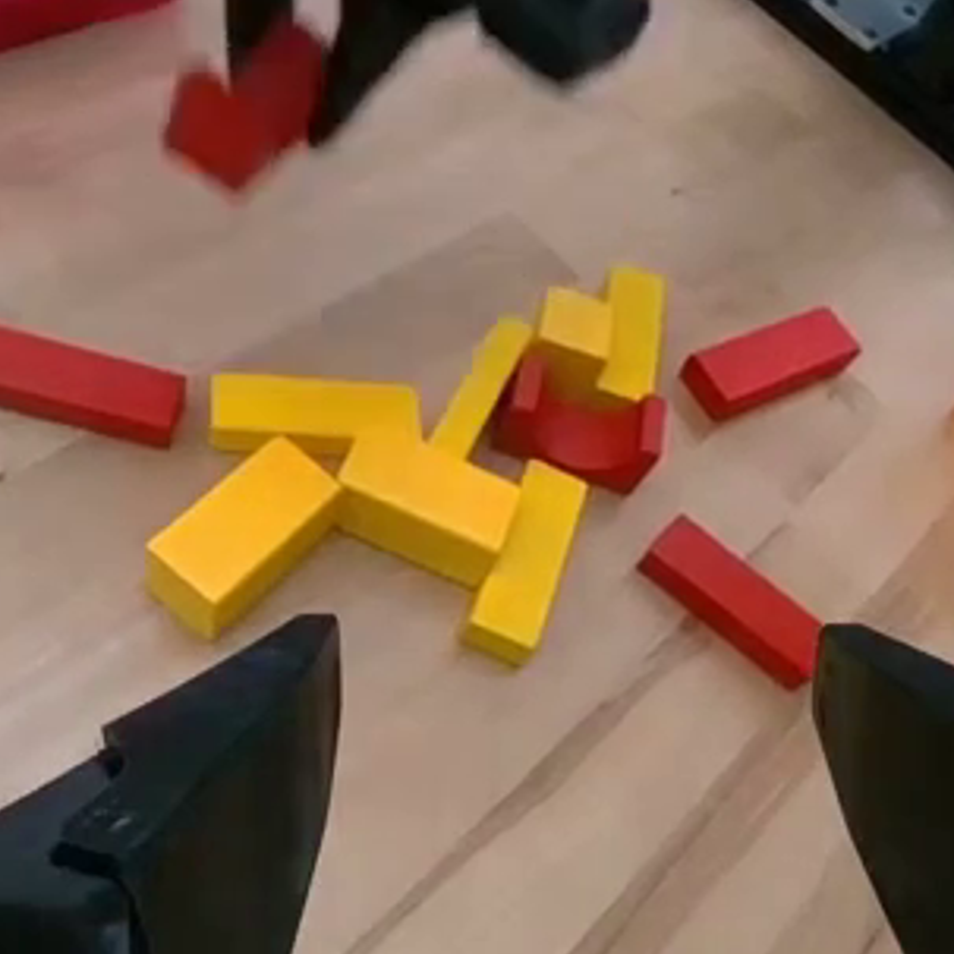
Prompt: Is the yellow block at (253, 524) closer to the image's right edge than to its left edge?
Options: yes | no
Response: no

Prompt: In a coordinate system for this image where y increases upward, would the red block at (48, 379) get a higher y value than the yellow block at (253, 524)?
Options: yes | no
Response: yes

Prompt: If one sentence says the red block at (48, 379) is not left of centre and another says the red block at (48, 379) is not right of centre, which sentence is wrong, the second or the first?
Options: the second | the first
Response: the first

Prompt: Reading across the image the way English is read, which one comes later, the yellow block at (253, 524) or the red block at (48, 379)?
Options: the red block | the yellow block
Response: the yellow block

